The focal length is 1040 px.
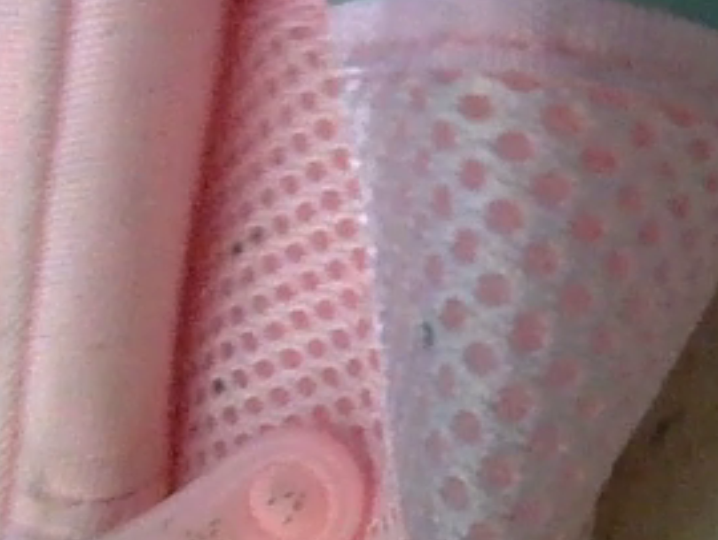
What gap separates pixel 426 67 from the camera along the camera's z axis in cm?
7.4

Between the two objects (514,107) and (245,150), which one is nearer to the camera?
(514,107)

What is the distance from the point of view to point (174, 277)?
0.121 metres

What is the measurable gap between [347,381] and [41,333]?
0.035 metres

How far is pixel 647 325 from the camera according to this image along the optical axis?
7.5 cm

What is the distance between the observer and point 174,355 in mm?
125

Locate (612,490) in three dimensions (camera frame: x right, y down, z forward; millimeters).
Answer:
(31, 27, 126)

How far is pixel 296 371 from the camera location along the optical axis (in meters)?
0.117

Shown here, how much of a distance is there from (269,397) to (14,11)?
5.1 centimetres

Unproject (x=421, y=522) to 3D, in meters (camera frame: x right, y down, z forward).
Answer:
(0.005, 0.019, 0.078)

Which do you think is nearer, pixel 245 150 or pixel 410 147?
pixel 410 147

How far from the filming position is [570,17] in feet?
0.228

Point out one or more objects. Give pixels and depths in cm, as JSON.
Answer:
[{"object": "backpack", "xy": [128, 3], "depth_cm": 11.1}]

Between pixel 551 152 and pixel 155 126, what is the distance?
0.057 metres

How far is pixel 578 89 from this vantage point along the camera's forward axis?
0.070 metres

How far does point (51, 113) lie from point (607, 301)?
70 mm

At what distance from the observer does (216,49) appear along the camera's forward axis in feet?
0.380
